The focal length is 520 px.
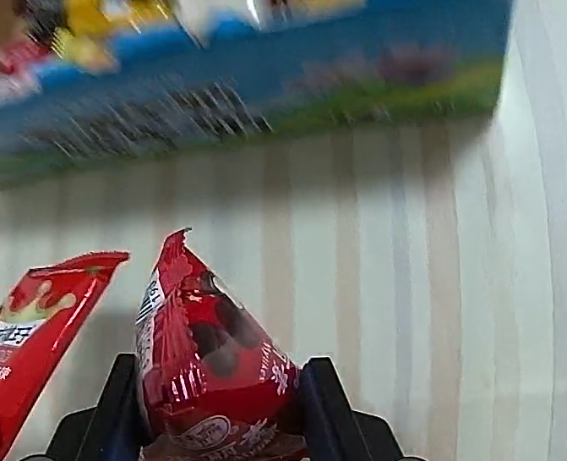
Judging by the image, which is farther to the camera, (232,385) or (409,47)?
(409,47)

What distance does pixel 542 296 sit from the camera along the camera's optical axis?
8.54 inches

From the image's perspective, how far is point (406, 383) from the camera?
0.23 metres

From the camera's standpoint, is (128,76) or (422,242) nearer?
(128,76)

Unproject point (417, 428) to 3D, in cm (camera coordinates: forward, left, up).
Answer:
(22.5, -6.4, -9.0)

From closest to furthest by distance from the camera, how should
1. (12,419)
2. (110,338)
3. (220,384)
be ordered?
(220,384) → (12,419) → (110,338)

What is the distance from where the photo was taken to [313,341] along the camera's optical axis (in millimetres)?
246

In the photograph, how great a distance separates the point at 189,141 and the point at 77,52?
10.3 cm

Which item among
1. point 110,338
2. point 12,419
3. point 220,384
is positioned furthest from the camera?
point 110,338

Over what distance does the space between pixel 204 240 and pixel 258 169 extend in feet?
0.15

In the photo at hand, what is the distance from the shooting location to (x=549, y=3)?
0.23m

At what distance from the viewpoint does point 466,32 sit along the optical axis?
0.519 feet

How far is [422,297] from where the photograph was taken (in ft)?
0.77

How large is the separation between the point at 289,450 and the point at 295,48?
0.12 metres

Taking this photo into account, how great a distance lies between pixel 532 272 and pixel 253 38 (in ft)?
0.52

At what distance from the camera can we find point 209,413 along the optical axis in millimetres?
103

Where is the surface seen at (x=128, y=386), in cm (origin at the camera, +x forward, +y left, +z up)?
(10.7, 3.3, -3.4)

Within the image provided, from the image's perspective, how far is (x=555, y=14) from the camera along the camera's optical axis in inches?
9.08

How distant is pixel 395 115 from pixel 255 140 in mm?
71

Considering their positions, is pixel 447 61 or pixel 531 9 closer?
pixel 447 61

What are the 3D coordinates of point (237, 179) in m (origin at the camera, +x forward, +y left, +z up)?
(0.270, 0.024, 0.026)

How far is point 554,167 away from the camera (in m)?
0.22

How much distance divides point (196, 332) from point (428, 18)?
11.7 centimetres
